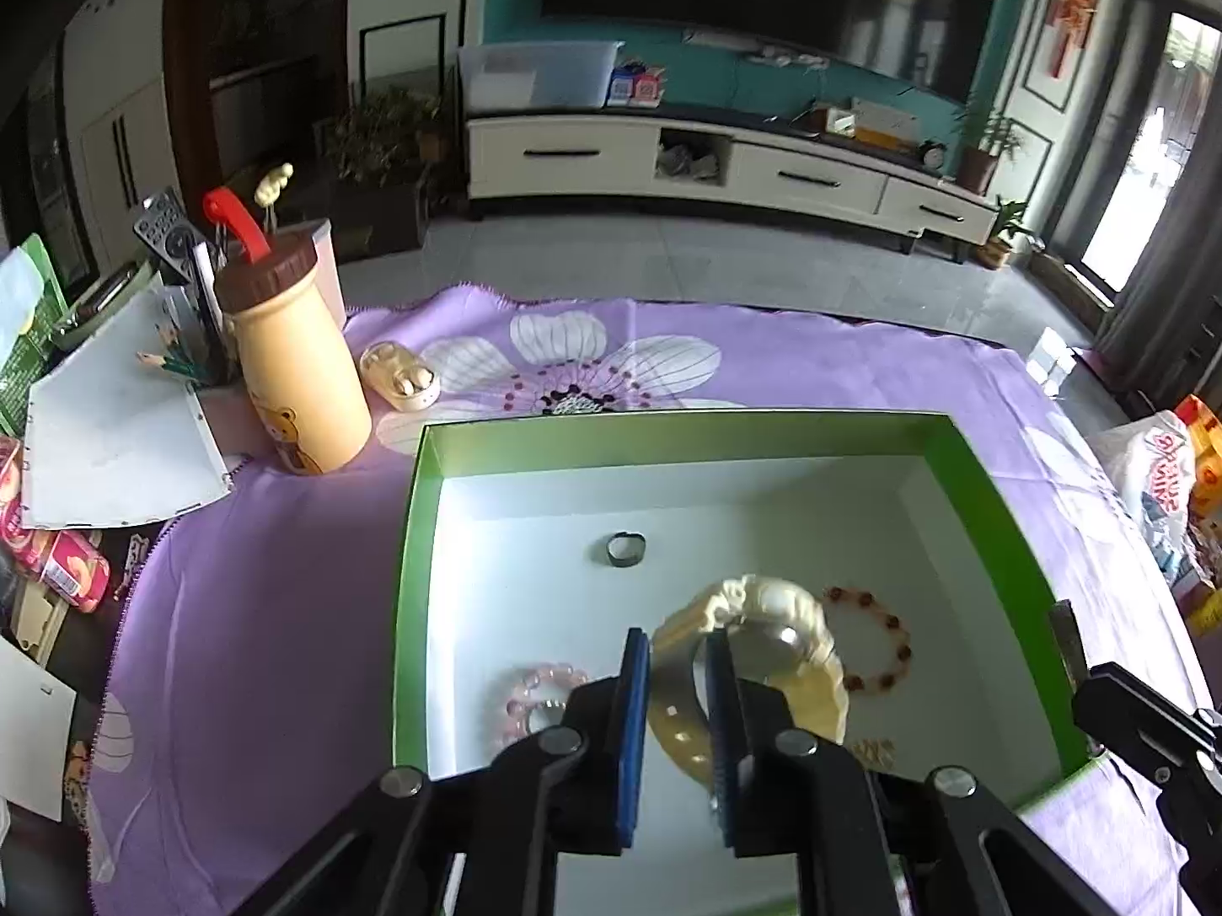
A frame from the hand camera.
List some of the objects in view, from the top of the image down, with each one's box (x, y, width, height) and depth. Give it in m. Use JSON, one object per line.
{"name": "white TV cabinet", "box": [468, 110, 529, 146], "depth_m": 1.463}
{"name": "yellow bottle", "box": [216, 234, 156, 240], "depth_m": 0.222}
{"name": "red bead bracelet", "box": [821, 587, 91, 107], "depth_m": 0.238}
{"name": "pink bead bracelet", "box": [500, 663, 89, 84], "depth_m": 0.210}

